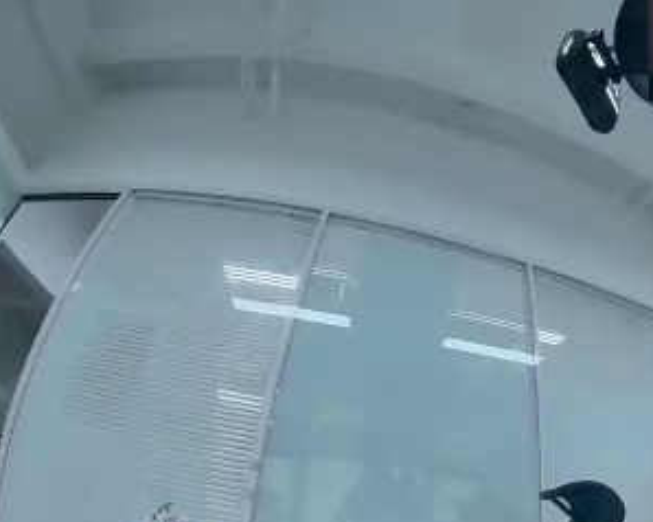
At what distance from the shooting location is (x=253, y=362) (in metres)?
1.223

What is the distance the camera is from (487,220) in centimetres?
164.6

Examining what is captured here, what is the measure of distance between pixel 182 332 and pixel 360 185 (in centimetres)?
104.8

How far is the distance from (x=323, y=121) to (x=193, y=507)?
200.4 centimetres

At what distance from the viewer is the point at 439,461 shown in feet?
3.100

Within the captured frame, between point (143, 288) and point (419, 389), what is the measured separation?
122.0 centimetres

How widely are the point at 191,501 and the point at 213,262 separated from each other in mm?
947

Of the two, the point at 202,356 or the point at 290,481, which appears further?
the point at 202,356

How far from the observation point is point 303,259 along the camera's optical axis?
150.5cm

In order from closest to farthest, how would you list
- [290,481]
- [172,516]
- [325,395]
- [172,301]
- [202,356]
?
[172,516]
[290,481]
[325,395]
[202,356]
[172,301]

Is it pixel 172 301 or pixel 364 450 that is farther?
pixel 172 301

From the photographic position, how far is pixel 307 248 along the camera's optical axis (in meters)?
1.541

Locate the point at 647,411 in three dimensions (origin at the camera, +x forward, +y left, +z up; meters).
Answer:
(0.987, -1.524, -0.617)

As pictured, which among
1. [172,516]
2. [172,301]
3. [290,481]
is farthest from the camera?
[172,301]

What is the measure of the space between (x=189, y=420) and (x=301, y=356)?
46.0 cm

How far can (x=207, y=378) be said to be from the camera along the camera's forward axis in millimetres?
1197

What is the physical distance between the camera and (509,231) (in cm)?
161.4

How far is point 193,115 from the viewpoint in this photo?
6.971ft

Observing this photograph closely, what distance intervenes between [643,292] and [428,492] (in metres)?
1.776

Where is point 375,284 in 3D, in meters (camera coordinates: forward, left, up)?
(1.414, -0.202, -0.092)

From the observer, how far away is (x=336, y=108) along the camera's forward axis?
2175mm

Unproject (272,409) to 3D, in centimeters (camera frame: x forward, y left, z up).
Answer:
(109.9, 20.7, -49.2)
